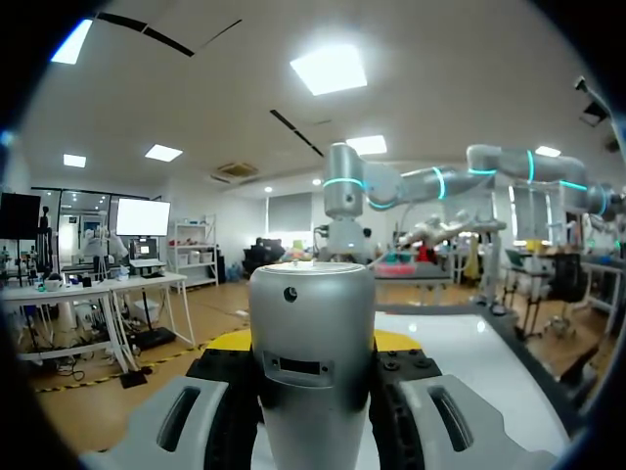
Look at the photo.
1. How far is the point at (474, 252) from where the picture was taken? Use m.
3.41
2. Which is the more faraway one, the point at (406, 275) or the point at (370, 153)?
point at (370, 153)
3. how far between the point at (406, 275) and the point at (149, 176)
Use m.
5.28
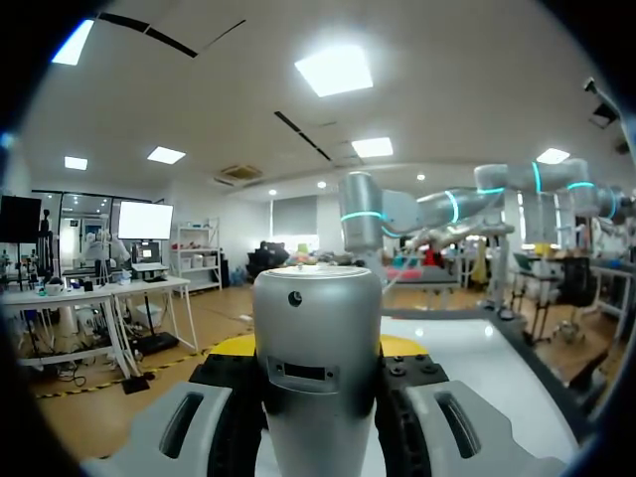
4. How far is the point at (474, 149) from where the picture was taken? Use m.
2.63
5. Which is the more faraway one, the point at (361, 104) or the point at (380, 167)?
point at (380, 167)
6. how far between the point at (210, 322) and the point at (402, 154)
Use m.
4.11
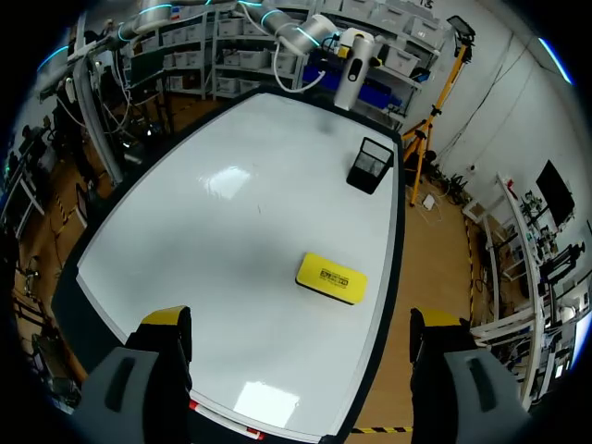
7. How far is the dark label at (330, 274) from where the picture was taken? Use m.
0.29
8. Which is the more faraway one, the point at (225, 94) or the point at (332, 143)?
point at (225, 94)
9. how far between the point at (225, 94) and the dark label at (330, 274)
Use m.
2.69
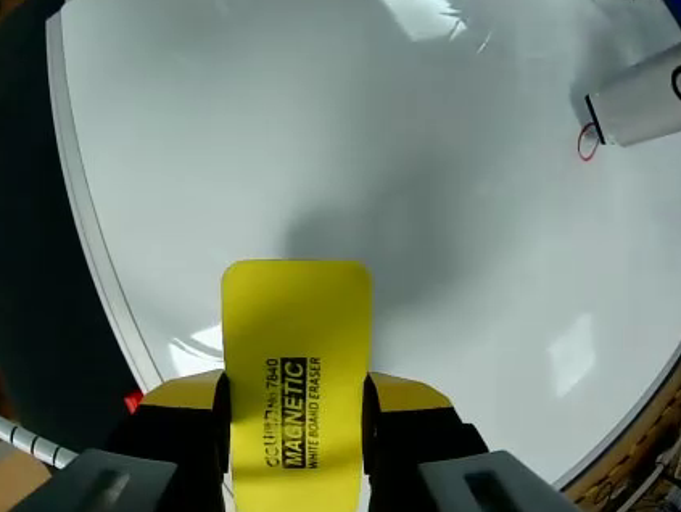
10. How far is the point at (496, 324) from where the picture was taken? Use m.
0.19
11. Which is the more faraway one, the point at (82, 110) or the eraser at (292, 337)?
point at (82, 110)
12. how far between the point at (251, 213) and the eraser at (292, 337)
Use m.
0.10
